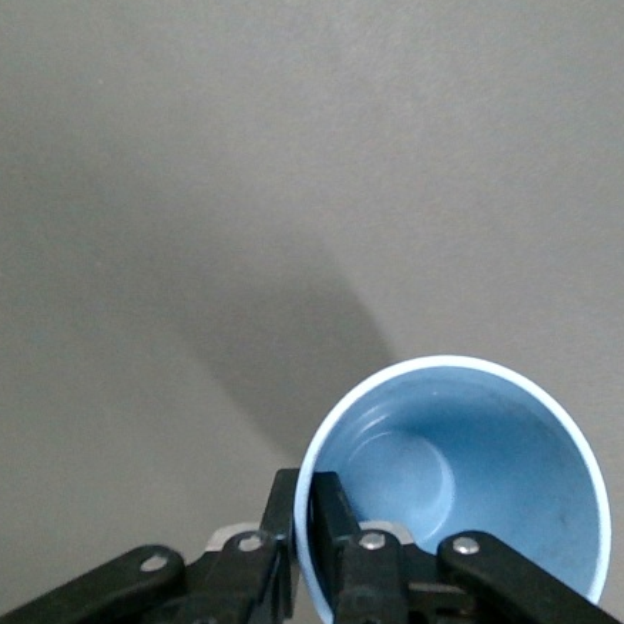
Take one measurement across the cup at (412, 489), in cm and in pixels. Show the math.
Actual span ≈ 8.1 cm
Endpoints: (296, 501), (599, 470)
Apparent span = √((599 - 296)² + (501 - 470)²) = 305 px
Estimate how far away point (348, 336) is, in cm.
26.5
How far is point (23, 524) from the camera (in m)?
0.28
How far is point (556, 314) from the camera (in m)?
0.25
